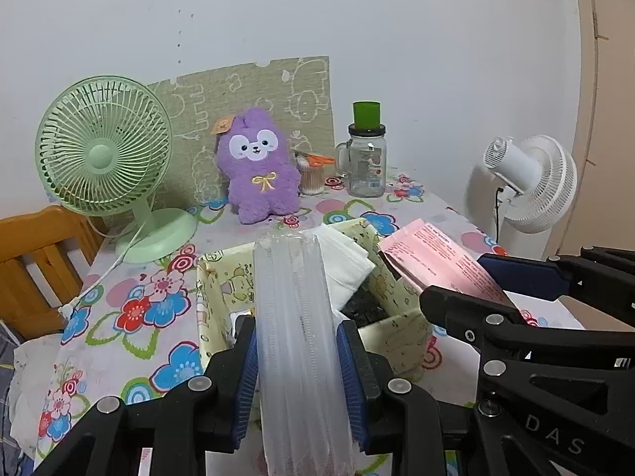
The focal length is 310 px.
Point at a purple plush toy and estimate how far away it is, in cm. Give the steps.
Position in the image: (253, 151)
Edge pixels: (226, 175), (288, 155)
Size in pixels = sqrt((288 - 226)^2 + (175 - 155)^2) = 65 px
Physical size: about 12.1 cm
Distance from the camera = focal length * physical size / size in pixels = 310 * 12.1 / 65 = 57.7 cm
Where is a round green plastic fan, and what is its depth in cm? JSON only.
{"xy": [103, 138], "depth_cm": 33.6}
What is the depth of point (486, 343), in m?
0.090
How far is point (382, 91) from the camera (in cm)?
62.6
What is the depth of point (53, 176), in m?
0.336
